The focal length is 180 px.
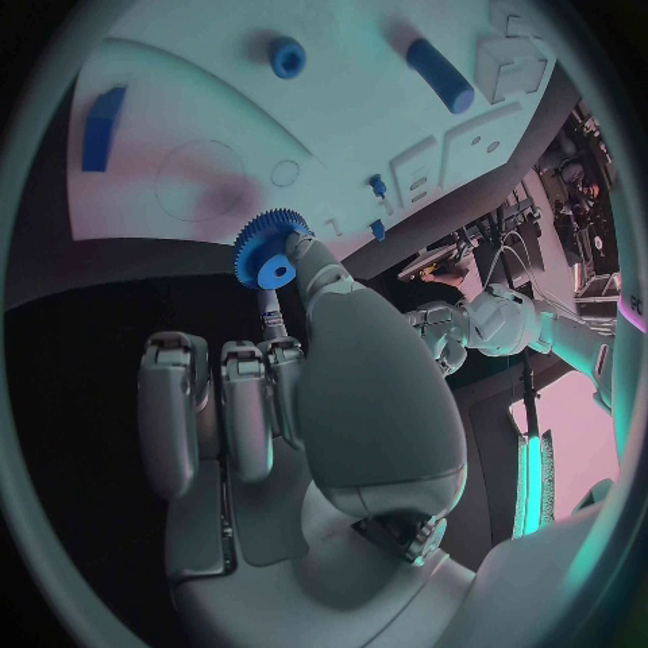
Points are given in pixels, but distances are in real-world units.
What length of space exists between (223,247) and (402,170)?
20.3cm

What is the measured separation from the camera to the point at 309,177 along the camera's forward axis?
136 mm

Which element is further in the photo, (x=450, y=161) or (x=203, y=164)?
(x=450, y=161)

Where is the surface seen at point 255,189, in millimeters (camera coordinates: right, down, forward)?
(-51, -86, 124)

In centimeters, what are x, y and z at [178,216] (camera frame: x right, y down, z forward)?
(-10.8, -6.6, 10.4)

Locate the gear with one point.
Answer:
(270, 249)

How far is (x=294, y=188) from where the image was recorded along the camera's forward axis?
0.142 m

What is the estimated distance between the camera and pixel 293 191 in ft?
0.473

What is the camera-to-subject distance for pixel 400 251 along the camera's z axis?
20.59 inches

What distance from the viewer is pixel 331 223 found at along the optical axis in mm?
221

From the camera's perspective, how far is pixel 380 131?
0.359ft

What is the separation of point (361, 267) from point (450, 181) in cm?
33.3

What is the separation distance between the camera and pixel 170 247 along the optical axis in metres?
0.130

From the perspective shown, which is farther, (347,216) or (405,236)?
(405,236)

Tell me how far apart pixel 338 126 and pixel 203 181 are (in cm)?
9.3

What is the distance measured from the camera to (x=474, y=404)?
171.6cm

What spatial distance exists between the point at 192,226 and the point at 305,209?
111mm

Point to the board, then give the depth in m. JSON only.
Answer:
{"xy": [188, 150], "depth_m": 0.069}

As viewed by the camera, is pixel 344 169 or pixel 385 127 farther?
pixel 344 169
